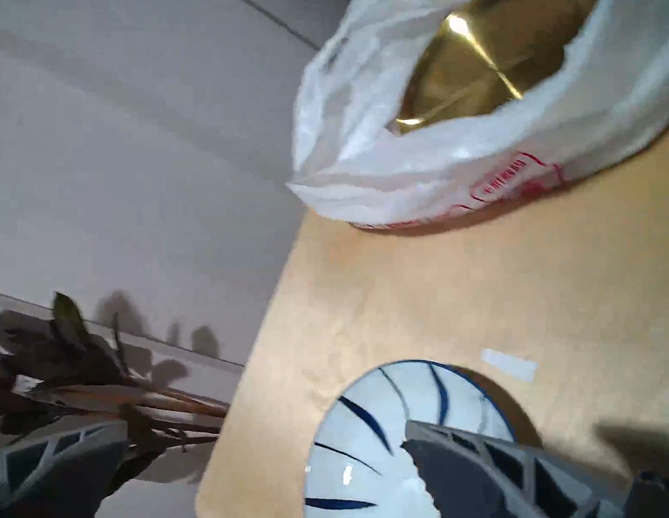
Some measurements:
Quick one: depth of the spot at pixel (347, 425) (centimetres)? 36.0
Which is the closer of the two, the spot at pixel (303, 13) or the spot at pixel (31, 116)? spot at pixel (31, 116)
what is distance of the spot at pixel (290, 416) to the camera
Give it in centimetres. 46.1
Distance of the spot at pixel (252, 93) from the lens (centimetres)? 151.5
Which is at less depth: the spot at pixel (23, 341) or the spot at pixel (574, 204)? spot at pixel (574, 204)
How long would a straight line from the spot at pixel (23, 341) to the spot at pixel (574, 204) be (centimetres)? 138.8
